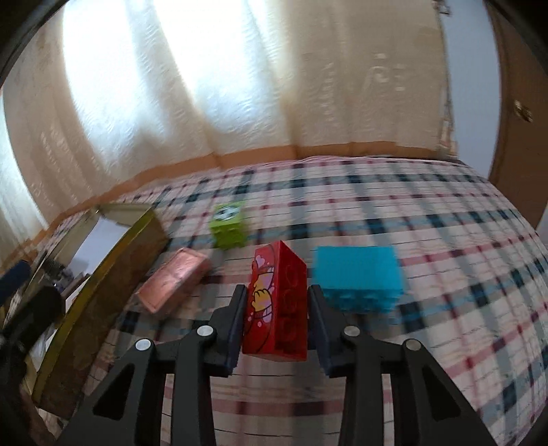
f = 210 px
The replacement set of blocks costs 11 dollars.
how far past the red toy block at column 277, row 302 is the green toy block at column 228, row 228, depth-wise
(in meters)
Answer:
The depth of the green toy block at column 228, row 228 minus the depth of the red toy block at column 277, row 302 comes out to 0.10 m.
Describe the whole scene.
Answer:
Several colored blocks rest on a surface covered with plaid cloth, and a dark gripper holds a red one in the foreground. A brown box with things inside stands at the left. Pale patterned fabric is visible in the background.
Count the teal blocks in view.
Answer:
There is one teal block.
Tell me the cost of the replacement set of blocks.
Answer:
11 dollars
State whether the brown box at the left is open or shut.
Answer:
Open
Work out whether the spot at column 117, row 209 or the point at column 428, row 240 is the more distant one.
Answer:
Measured from the camera, the farther of the spot at column 117, row 209 and the point at column 428, row 240 is the spot at column 117, row 209.
